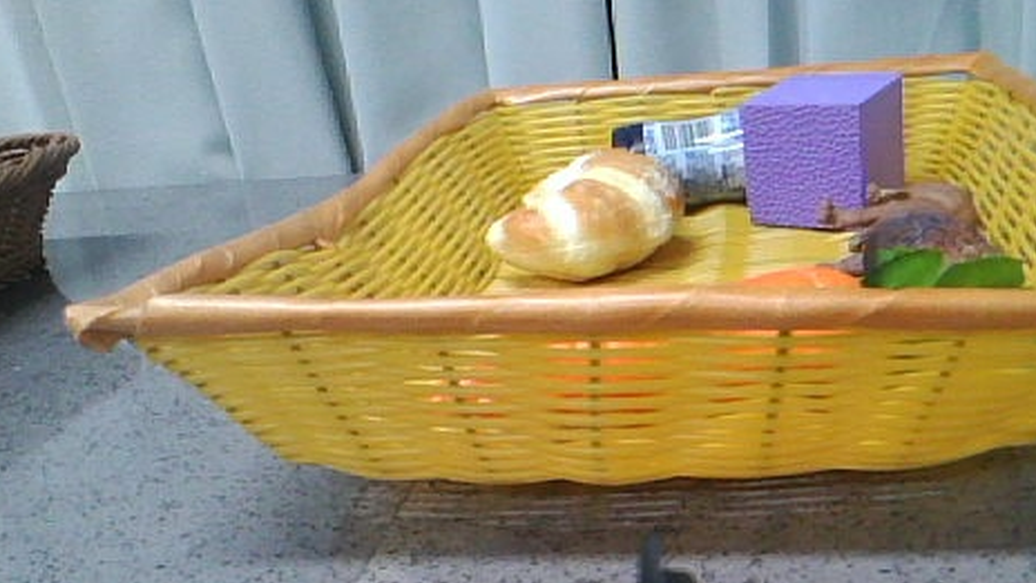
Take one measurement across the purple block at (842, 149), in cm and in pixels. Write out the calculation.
True span ≈ 7.6 cm
Edges: (745, 153), (903, 147)
Apparent span = √((903 - 745)² + (153 - 147)²) = 158 px
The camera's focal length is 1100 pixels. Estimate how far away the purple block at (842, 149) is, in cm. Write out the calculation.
Distance from the camera = focal length · true span / apparent span = 1100 · 7.6 / 158 = 52.9 cm
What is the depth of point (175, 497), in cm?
36.2
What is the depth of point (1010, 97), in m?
0.496
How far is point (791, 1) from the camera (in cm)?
72.1
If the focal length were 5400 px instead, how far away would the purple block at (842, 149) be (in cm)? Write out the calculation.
Distance from the camera = focal length · true span / apparent span = 5400 · 7.6 / 158 = 259.7 cm
